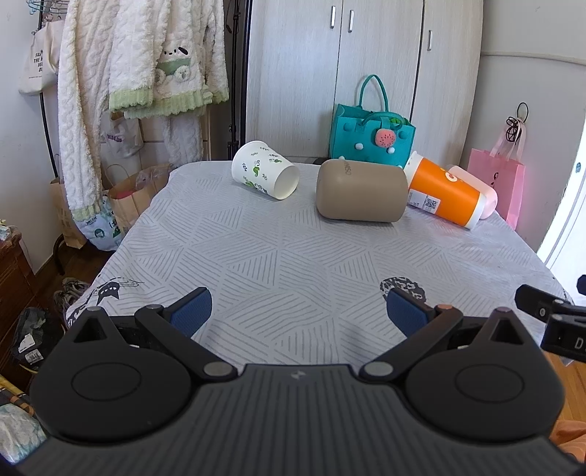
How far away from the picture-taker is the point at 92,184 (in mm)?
687

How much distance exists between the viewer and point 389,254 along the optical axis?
0.295m

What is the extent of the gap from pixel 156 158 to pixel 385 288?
4.132 feet

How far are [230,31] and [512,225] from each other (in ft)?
4.753

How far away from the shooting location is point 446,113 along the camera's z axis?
1042 millimetres

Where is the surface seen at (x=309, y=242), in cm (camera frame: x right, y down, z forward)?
(1.5, 1.7, 30.4)

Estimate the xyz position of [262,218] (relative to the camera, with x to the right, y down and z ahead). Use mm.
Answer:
(-41, -11, 338)

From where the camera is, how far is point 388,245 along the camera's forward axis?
0.313m

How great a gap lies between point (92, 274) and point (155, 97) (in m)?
0.868

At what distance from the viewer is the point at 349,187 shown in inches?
12.16

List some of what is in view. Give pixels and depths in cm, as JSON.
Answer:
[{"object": "grey patterned cloth", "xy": [293, 256], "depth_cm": 28.0}, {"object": "tan cup", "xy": [362, 190], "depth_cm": 31.0}, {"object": "pink cup", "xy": [489, 200], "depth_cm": 37.2}, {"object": "teal felt bag", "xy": [371, 133], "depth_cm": 87.4}]

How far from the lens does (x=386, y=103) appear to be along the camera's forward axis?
96.7 centimetres

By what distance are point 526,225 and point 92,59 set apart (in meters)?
1.567

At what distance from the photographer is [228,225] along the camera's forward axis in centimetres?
32.0

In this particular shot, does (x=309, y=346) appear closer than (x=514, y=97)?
Yes

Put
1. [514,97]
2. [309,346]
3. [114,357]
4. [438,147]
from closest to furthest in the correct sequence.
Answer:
[114,357], [309,346], [514,97], [438,147]

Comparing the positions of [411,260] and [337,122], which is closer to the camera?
[411,260]

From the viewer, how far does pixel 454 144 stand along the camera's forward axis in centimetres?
113.1
